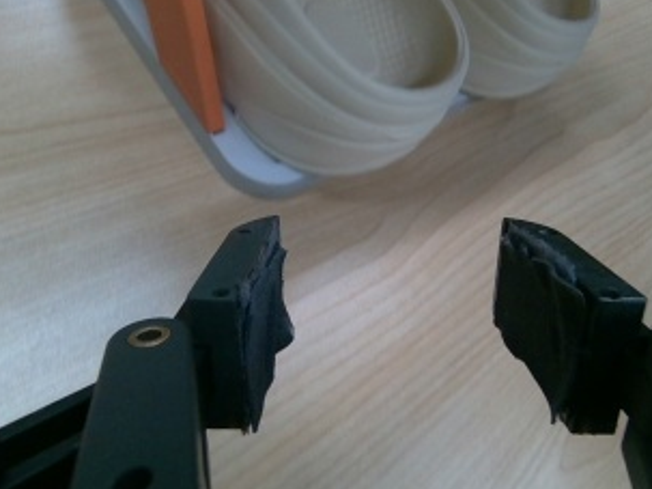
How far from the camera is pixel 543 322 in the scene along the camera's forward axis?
8.5cm

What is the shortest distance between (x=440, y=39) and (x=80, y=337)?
170mm

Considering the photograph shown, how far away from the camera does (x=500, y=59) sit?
21.9cm

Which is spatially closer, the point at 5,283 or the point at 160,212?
the point at 5,283

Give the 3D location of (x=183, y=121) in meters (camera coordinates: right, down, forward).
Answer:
(-0.057, -0.050, 0.192)

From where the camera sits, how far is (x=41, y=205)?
161mm

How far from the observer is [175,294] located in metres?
0.165

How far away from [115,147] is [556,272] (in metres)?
0.160

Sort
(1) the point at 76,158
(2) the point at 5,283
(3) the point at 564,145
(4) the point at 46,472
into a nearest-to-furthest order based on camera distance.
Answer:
1. (4) the point at 46,472
2. (2) the point at 5,283
3. (1) the point at 76,158
4. (3) the point at 564,145

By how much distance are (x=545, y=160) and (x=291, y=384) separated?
7.81 inches

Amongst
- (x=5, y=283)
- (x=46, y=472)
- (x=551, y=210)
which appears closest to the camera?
(x=46, y=472)

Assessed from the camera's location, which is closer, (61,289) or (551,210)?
(61,289)

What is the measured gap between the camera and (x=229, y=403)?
79 mm

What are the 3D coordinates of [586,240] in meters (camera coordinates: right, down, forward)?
(0.145, -0.002, 0.252)

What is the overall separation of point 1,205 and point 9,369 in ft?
0.178

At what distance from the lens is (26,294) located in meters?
0.149

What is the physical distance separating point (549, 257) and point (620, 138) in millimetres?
279

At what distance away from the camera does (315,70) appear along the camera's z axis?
153 millimetres

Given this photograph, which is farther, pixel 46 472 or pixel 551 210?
pixel 551 210

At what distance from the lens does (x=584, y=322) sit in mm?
72

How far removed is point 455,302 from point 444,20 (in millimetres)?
118

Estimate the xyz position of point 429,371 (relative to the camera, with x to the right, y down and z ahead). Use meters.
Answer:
(0.042, 0.052, 0.188)

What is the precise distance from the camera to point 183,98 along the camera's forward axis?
18.3 centimetres
